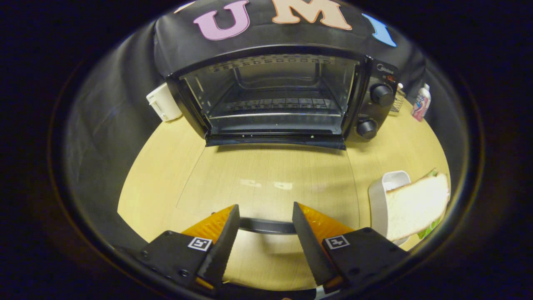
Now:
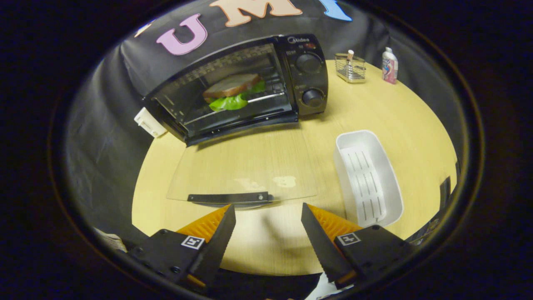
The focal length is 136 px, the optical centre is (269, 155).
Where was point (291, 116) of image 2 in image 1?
[337, 140]
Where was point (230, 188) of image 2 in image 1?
[255, 209]
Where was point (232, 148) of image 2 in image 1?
[262, 160]
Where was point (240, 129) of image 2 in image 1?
[275, 140]
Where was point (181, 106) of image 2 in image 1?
[209, 96]
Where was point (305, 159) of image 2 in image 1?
[342, 190]
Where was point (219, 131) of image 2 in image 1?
[251, 137]
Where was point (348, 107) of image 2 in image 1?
[383, 140]
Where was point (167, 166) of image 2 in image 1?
[173, 160]
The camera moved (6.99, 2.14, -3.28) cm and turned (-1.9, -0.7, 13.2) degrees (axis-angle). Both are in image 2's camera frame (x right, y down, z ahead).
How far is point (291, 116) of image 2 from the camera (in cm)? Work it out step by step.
Match in image 1: (337, 140)
Lens distortion: too large to triangulate
Estimated depth ≈ 24.4 cm
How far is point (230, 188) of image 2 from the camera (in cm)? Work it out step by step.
Match in image 1: (255, 209)
Lens distortion: too large to triangulate
Estimated depth ≈ 22.6 cm
